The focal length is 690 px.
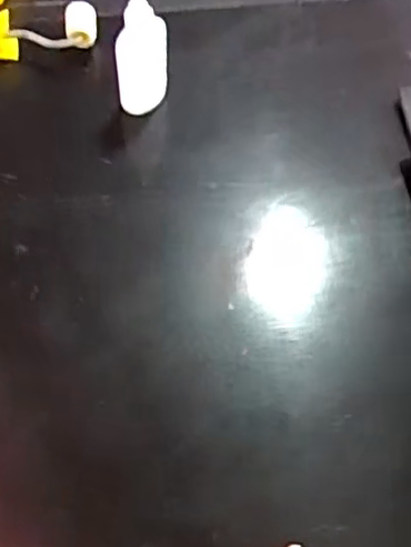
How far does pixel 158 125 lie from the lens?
0.571 metres

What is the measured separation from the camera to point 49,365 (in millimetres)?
481

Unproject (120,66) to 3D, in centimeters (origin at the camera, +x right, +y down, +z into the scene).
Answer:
(-6.7, -16.3, 54.2)

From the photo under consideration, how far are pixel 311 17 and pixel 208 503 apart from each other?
427 millimetres

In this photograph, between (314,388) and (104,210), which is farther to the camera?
(104,210)

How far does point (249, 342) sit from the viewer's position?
1.617 feet

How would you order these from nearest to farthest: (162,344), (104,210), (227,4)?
1. (162,344)
2. (104,210)
3. (227,4)

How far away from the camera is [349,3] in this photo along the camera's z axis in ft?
2.079

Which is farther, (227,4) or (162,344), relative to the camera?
(227,4)

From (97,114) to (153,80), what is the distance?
5.4 cm

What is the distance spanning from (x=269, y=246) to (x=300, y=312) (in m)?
0.056

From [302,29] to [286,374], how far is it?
1.025ft

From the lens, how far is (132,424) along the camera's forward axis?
46.4 cm

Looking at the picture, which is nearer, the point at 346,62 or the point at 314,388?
the point at 314,388

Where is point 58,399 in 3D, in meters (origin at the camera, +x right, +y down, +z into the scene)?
(-0.101, 0.087, 0.471)

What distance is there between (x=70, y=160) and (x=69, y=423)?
21.4 centimetres

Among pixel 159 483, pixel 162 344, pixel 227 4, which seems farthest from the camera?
pixel 227 4

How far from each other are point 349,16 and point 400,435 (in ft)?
1.224

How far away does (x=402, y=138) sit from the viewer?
1.891 ft

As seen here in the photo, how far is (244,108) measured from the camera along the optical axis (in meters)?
0.579

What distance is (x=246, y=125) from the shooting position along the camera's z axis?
57.0 centimetres

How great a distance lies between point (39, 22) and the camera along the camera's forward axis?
617 millimetres

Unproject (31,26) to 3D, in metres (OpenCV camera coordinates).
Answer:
(-0.156, -0.221, 0.614)
